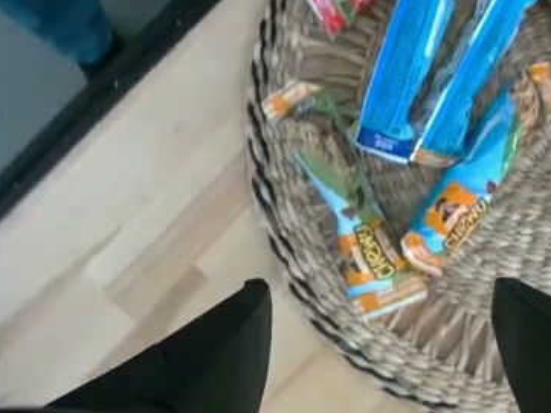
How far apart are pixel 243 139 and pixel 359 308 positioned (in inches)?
4.63

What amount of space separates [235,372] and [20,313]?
25.9cm

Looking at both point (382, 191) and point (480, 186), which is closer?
point (480, 186)

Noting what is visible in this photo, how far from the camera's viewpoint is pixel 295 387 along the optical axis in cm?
28.2

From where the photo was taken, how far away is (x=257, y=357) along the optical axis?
0.092 m

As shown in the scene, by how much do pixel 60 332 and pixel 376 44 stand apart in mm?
245

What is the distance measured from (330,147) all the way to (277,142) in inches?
1.52

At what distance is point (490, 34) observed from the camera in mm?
260

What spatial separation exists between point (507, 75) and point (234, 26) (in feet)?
0.540

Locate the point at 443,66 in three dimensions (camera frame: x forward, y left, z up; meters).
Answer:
(0.275, -0.096, 0.080)

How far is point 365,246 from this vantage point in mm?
257

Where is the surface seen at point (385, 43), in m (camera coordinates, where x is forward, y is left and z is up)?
(0.265, -0.060, 0.088)

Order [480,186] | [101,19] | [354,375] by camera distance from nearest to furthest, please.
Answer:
[480,186]
[354,375]
[101,19]

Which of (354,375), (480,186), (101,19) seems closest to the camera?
(480,186)

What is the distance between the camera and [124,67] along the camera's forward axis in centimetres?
30.3

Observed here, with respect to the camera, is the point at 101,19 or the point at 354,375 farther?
the point at 101,19

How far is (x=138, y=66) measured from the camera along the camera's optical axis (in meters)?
0.303

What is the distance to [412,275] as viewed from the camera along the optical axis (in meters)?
0.263

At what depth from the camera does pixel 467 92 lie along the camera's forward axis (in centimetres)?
26.0

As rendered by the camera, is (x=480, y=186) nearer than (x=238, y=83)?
Yes

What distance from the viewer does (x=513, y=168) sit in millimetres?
276

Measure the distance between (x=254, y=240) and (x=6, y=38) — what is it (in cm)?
18.3

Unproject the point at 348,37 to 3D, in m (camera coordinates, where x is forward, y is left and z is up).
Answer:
(0.290, -0.044, 0.099)
